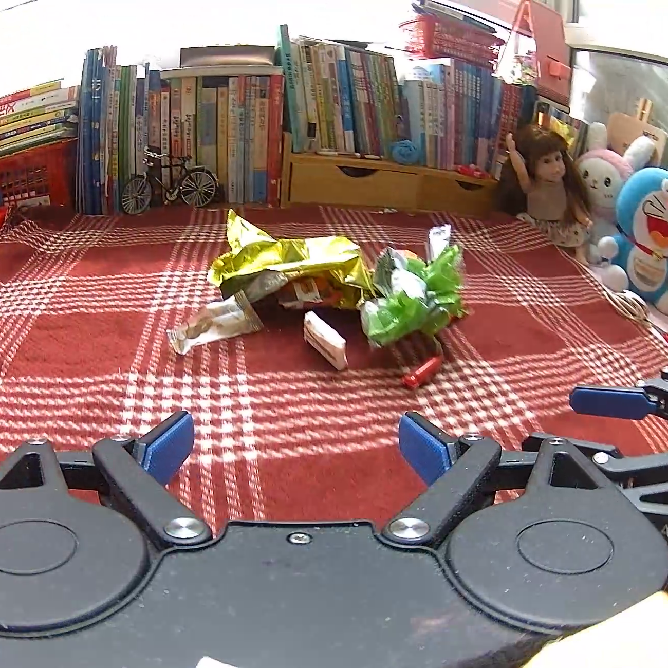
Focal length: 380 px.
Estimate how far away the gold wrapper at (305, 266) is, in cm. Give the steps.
Real size ≈ 13.2 cm
Endpoints: (230, 249), (372, 283)
Size in pixels = √((372 - 230)² + (283 - 249)²) = 146 px
Depth = focal length × real size / size in pixels = 380 × 13.2 / 146 = 34.4 cm
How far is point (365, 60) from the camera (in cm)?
57.2
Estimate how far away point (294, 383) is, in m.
0.265
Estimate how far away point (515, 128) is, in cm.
62.8
